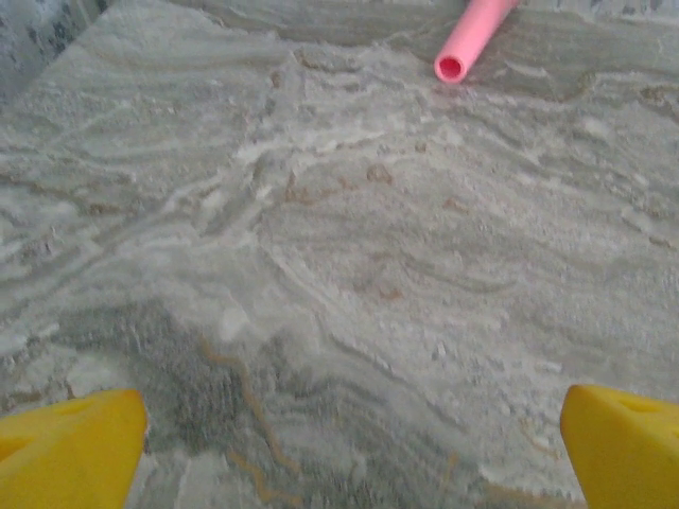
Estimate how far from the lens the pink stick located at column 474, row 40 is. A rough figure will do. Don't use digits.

Twenty-eight centimetres.

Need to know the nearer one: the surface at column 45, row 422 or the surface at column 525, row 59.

The surface at column 45, row 422.

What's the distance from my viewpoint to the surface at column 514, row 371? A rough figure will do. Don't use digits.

Sixteen centimetres.

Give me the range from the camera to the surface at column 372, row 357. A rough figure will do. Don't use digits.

Sixteen centimetres.

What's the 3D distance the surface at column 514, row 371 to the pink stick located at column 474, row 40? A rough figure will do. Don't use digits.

Twenty-two centimetres.

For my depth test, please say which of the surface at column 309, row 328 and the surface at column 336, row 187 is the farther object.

The surface at column 336, row 187.

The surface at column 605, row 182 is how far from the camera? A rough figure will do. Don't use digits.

Twenty-two centimetres.

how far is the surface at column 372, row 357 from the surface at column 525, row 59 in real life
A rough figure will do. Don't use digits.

Twenty-six centimetres.

